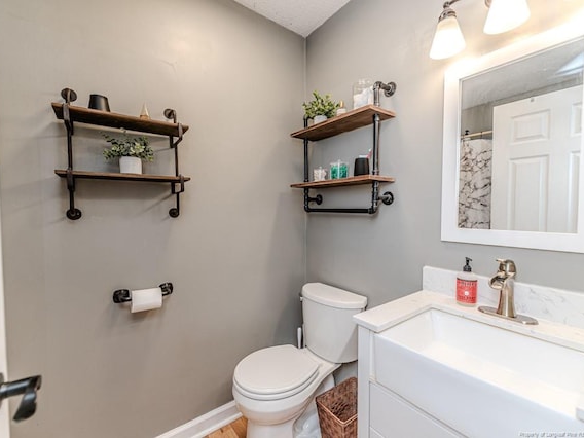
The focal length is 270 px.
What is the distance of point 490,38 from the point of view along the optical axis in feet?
3.44

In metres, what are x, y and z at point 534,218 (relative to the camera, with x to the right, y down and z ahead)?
(0.87, 0.00, 0.94)

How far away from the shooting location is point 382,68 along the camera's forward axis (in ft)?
4.70

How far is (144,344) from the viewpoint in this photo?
1.40m

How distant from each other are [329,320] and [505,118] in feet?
4.02

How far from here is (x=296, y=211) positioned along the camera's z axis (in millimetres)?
1929

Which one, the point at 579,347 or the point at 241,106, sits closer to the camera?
the point at 579,347

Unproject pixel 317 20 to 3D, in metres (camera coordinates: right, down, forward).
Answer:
(0.17, -1.29, 1.76)

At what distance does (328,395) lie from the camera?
1.45 m

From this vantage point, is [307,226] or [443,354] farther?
[307,226]

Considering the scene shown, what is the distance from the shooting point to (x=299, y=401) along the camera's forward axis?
128 centimetres

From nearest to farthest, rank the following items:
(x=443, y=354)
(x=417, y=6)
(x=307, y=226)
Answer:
(x=443, y=354), (x=417, y=6), (x=307, y=226)

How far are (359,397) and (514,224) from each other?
0.87 meters

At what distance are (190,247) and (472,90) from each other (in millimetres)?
1541

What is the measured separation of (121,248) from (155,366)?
64 cm

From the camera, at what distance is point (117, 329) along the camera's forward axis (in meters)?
1.34

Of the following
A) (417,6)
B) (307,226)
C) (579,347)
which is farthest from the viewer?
(307,226)

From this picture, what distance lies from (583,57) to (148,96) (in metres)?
1.74

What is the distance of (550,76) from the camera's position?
0.91 m

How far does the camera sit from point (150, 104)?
1.39m

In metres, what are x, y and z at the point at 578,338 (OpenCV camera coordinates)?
(0.86, 0.36, 0.79)

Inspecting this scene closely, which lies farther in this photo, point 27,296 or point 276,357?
point 276,357

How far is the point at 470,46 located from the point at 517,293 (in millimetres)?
1004
